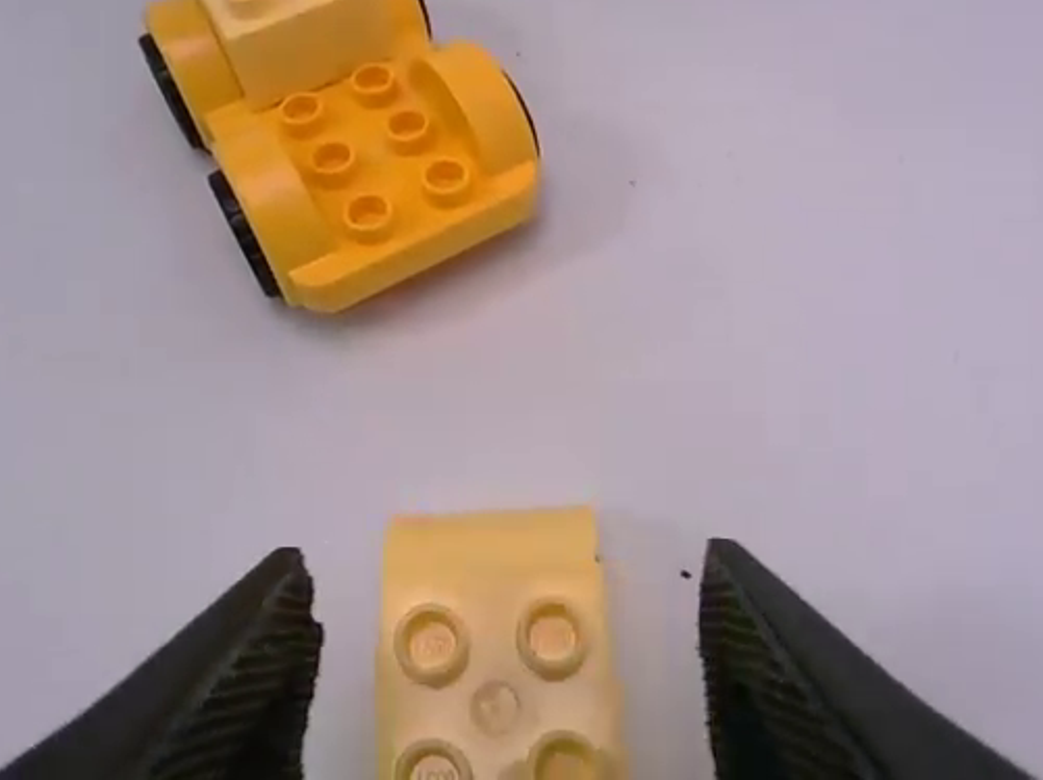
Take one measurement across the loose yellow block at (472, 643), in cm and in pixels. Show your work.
Physical size ≈ 3.0 cm
Endpoints: (379, 643), (613, 643)
Size in pixels = 613 − 379 = 234 px
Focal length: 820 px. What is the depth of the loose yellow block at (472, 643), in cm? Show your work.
Depth = focal length × physical size / size in pixels = 820 × 3.0 / 234 = 10.5 cm
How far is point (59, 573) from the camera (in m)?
0.137
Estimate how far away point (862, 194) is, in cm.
17.5
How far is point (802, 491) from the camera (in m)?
0.139
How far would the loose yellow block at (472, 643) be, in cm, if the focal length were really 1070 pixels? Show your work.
Depth = focal length × physical size / size in pixels = 1070 × 3.0 / 234 = 13.7 cm
